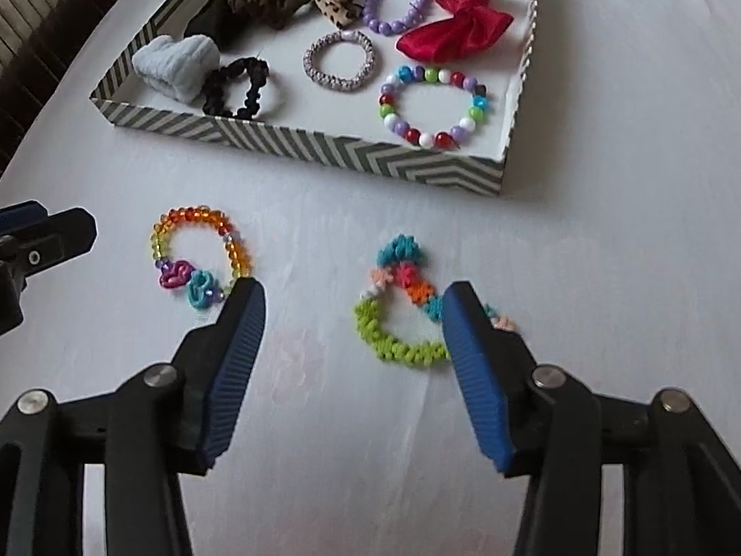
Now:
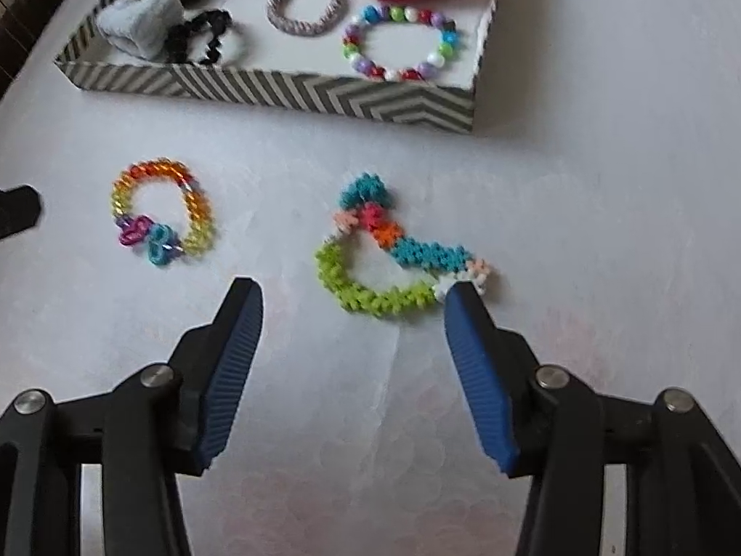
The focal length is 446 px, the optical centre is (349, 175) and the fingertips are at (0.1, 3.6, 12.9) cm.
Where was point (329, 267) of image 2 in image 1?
[366, 321]
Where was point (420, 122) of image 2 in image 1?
[452, 186]
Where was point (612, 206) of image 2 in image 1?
[625, 266]
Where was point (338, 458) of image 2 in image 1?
[368, 494]
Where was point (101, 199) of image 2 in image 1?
[140, 241]
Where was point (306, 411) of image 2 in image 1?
[339, 451]
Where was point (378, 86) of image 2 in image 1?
[414, 153]
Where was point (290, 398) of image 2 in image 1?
[325, 439]
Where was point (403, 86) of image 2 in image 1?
[438, 154]
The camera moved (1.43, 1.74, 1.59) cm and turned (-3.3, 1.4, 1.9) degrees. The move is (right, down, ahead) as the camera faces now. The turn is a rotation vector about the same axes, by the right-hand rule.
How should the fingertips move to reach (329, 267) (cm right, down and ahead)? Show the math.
Match in image 1: (366, 321)
Lens distortion: small
Without the rotation = (366, 321) rotated by (3.3, -1.4, -1.9) degrees = (359, 293)
Disparity in x = 359 - 329 = 30 px
Pixels from centre = 359 - 349 = 10 px
Depth = (focal length * move right - pixels from centre * move ahead) / disparity = (446 * 1.43 - 10 * 1.59) / 30 = (637.78 - 15.9) / 30 = 621.88 / 30 = 20.7 cm
Right of the camera = (x - centre x) * depth / focal length = (329 - 349) * 20.7 / 446 = -0.9 cm
Down from the camera = (y - centre y) * depth / focal length = (267 - 175) * 20.7 / 446 = 4.3 cm
From the fingertips = (right, down, depth) - fingertips = (-0.9, 4.3, 20.7) - (0.1, 3.6, 12.9) = (-1.0, 0.7, 7.8) cm
Would closing now pinch that exact spot? no
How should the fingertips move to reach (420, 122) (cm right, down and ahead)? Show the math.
Match in image 1: (452, 186)
Lens distortion: small
Without the rotation = (452, 186) rotated by (3.3, -1.4, -1.9) degrees = (441, 157)
Disparity in y = 157 - 122 = 35 px
Pixels from centre = 157 - 175 = -18 px
Depth = (focal length * move down - pixels from centre * move ahead) / disparity = (446 * 1.74 - (-18) * 1.59) / 35 = (776.04 - (-28.62)) / 35 = 804.66 / 35 = 23.0 cm
Right of the camera = (x - centre x) * depth / focal length = (420 - 349) * 23.0 / 446 = 3.7 cm
Down from the camera = (y - centre y) * depth / focal length = (122 - 175) * 23.0 / 446 = -2.7 cm
From the fingertips = (right, down, depth) - fingertips = (3.7, -2.7, 23.0) - (0.1, 3.6, 12.9) = (3.6, -6.3, 10.1) cm
Would closing now pinch that exact spot? no
